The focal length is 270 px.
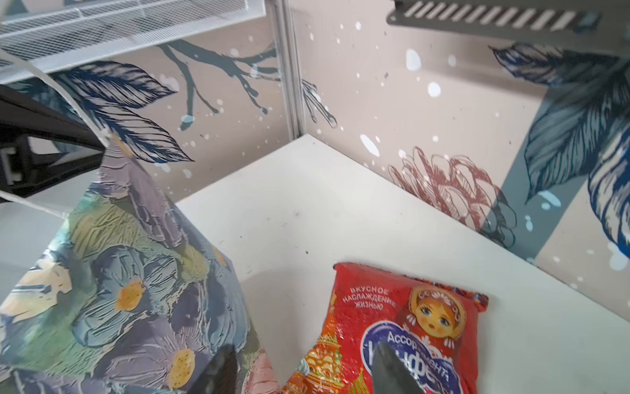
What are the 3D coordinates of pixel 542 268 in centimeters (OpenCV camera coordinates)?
(37.4, 11.0, 45.5)

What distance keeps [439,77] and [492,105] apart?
0.305 feet

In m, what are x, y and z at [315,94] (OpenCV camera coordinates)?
(-0.001, -0.257, 0.727)

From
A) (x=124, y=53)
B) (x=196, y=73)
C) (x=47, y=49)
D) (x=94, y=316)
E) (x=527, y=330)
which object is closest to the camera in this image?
(x=94, y=316)

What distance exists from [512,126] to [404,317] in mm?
306

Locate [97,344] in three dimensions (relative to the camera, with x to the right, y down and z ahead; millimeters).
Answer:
(-108, 68, 126)

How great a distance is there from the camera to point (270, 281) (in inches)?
18.30

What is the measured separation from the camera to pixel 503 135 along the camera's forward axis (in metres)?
0.427

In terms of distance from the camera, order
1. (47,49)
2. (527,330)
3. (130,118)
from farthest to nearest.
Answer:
(130,118)
(47,49)
(527,330)

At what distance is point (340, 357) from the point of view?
32.4 cm

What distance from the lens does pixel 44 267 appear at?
10.8cm

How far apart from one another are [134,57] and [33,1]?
145 mm

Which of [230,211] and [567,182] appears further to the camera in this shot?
[230,211]

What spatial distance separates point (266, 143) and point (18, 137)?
0.652 metres

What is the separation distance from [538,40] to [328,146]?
570 millimetres

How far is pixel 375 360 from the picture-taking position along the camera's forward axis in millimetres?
94

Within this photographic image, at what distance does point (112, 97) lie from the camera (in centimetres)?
52.7

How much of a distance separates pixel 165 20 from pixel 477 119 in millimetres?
575

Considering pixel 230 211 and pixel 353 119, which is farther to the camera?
pixel 353 119

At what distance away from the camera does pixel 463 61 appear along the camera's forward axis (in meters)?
0.424

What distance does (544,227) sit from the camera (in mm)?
433

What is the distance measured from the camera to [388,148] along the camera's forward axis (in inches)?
24.05

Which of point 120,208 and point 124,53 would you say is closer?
point 120,208
